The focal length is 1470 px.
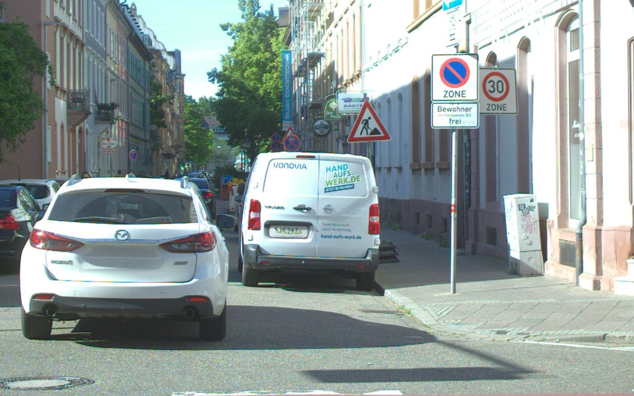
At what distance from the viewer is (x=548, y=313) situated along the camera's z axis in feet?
52.3

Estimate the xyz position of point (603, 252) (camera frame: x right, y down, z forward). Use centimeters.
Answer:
(345, 65, 1771)

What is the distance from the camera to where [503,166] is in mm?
25490

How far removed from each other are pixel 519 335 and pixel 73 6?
5022cm

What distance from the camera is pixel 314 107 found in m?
65.4

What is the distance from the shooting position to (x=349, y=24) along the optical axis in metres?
58.7

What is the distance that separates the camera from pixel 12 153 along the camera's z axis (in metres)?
47.2

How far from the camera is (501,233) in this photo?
25.5 metres

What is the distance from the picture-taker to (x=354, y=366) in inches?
445

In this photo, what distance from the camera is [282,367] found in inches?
440

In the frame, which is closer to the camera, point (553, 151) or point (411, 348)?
point (411, 348)

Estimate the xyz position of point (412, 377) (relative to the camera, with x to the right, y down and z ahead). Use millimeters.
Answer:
(690, 1291, 10630)

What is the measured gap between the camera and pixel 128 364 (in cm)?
1144

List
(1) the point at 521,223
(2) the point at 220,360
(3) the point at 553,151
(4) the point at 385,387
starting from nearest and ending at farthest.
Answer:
(4) the point at 385,387 < (2) the point at 220,360 < (3) the point at 553,151 < (1) the point at 521,223

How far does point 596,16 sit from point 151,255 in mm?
8045

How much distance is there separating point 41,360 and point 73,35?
52.5 m

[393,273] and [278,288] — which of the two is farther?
[393,273]

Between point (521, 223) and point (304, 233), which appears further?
point (521, 223)

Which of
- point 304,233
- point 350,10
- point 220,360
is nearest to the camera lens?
point 220,360

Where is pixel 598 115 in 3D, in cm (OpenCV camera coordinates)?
(343, -100, 1793)

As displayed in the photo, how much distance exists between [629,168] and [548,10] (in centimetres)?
396

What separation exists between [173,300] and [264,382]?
1.89 meters

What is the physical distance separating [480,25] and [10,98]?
10302mm
